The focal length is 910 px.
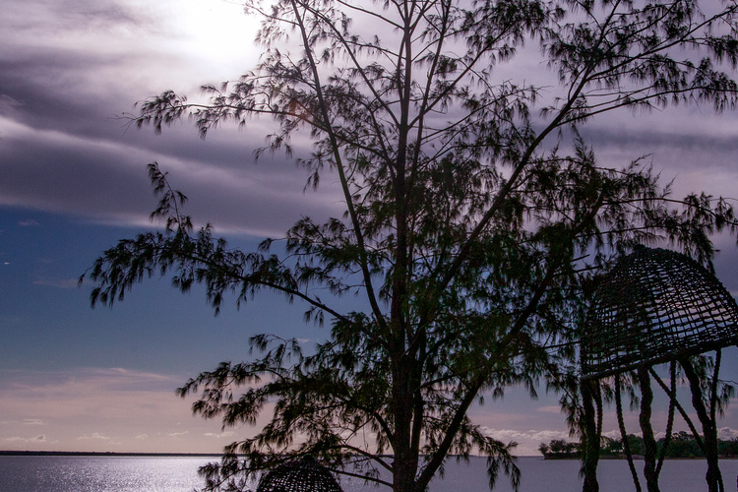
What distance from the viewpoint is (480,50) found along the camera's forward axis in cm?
1482

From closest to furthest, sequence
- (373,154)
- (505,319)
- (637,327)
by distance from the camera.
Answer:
(637,327), (505,319), (373,154)

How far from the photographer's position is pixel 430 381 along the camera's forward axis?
44.8ft

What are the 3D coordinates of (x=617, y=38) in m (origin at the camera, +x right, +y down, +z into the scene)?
(3.92, -3.26, 14.00)

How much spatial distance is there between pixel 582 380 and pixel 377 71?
9.33m

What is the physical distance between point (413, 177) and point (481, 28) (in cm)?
279

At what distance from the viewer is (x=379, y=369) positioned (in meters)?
13.9

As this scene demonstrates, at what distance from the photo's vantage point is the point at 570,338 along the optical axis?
10.9 meters

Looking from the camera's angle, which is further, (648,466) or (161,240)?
(161,240)

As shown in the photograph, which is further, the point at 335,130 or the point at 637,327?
the point at 335,130

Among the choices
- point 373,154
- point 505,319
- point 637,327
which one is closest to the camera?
point 637,327

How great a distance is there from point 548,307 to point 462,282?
1297 mm

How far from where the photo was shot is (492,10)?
14678 millimetres

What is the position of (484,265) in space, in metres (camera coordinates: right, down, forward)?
(1.71, 0.28, 13.16)

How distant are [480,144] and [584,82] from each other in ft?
6.24

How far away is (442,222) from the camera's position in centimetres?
1366

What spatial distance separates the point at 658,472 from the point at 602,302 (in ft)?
4.35

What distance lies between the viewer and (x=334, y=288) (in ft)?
47.6

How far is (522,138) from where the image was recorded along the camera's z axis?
14.2m

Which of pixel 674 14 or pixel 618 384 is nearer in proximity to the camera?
pixel 618 384

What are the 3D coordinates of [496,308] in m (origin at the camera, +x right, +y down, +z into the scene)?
(1.84, 0.89, 12.85)

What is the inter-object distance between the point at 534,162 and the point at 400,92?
2.64 metres

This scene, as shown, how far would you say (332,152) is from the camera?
49.5 feet
